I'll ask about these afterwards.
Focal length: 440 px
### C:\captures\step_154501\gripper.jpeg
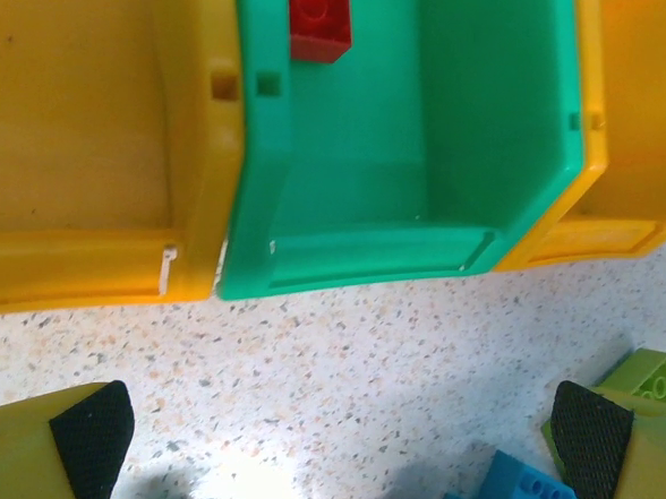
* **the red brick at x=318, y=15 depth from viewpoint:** 17 centimetres
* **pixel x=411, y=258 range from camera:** 17 centimetres
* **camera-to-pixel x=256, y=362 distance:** 19 centimetres
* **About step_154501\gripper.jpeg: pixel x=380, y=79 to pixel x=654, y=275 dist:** 24 centimetres
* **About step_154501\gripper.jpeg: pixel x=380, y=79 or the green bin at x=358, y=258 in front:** the green bin at x=358, y=258
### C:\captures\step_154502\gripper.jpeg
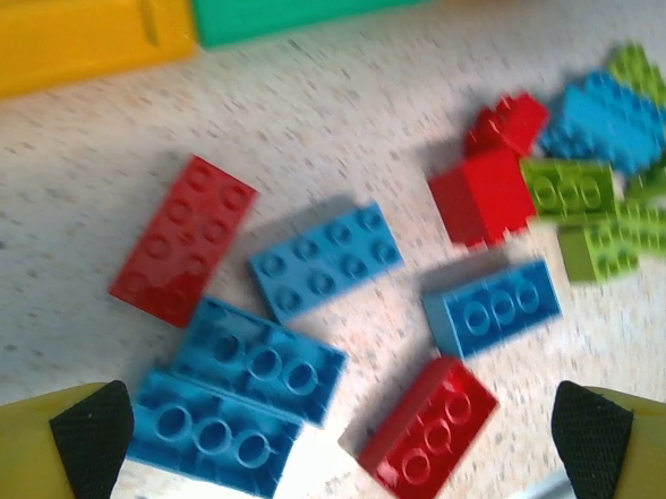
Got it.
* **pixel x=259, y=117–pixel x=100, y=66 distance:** 7 centimetres
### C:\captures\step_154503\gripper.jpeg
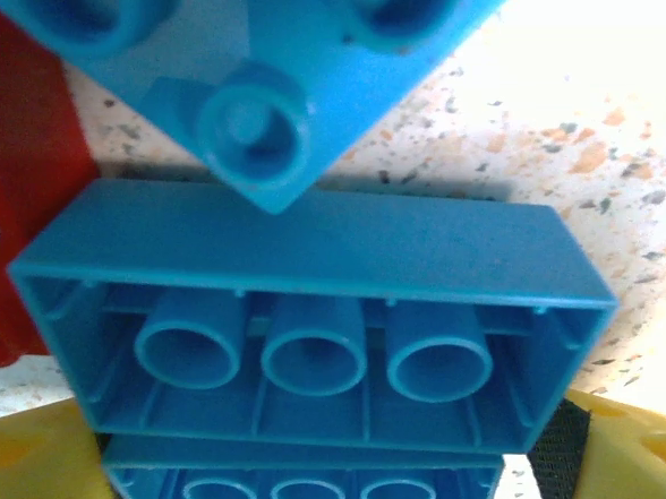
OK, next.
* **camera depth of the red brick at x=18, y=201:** 5 centimetres
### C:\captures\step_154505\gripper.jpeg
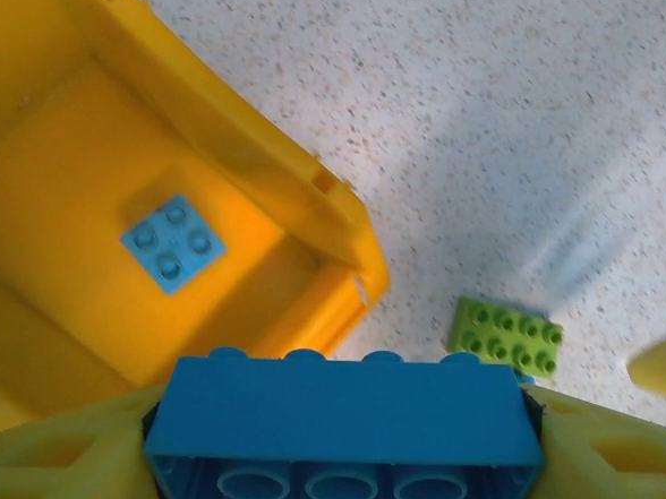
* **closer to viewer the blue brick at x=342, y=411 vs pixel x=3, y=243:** the blue brick at x=342, y=411
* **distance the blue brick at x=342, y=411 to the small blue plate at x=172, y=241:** 14 centimetres
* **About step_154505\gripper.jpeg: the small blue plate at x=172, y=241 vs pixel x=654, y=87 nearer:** the small blue plate at x=172, y=241
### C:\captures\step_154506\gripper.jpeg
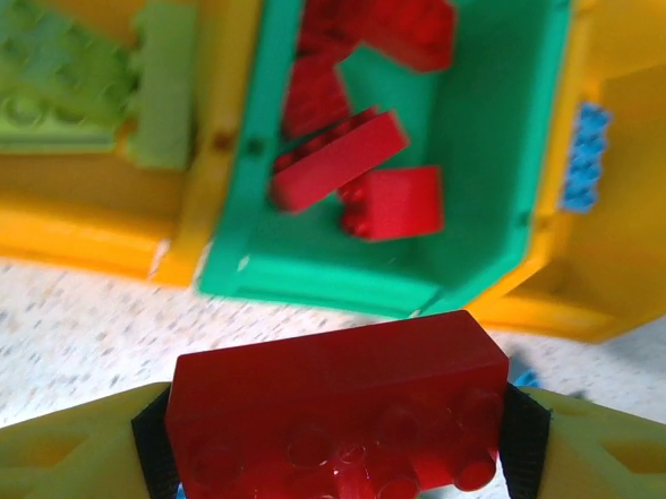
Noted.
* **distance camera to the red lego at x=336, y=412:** 8 centimetres
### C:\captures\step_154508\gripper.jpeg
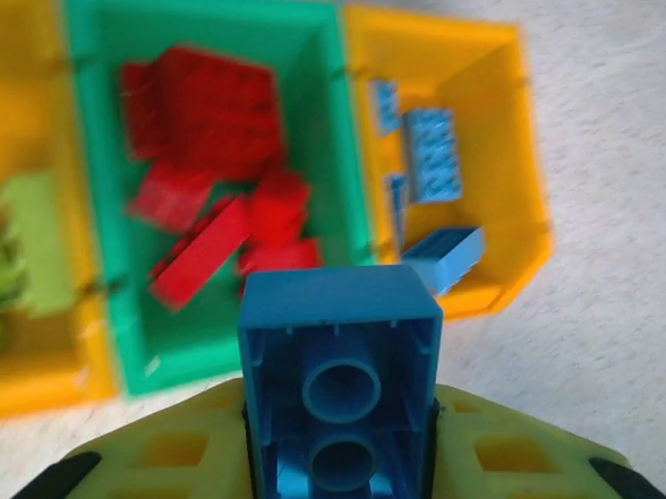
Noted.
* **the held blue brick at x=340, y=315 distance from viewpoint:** 7 centimetres
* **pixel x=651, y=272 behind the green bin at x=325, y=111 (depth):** 19 centimetres
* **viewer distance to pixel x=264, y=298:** 8 centimetres
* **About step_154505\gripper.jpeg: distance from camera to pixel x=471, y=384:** 8 centimetres
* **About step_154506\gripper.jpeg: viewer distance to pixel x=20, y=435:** 7 centimetres
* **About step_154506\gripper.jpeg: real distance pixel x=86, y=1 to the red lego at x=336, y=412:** 20 centimetres
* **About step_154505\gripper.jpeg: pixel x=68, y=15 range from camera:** 16 centimetres
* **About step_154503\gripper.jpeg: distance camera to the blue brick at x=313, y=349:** 6 centimetres
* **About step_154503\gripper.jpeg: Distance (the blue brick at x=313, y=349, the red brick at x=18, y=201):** 4 centimetres
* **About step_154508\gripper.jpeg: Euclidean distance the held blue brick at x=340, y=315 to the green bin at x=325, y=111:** 17 centimetres
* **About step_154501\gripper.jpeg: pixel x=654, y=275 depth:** 30 centimetres
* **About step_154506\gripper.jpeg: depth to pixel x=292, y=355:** 9 centimetres
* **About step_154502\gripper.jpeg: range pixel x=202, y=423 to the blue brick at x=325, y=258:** 8 centimetres
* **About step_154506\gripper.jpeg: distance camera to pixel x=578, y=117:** 25 centimetres
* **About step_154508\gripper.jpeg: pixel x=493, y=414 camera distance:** 7 centimetres
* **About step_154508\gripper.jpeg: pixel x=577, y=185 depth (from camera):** 38 centimetres
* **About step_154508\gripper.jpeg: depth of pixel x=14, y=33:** 18 centimetres
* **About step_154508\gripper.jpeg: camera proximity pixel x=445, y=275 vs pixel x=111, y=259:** pixel x=111, y=259
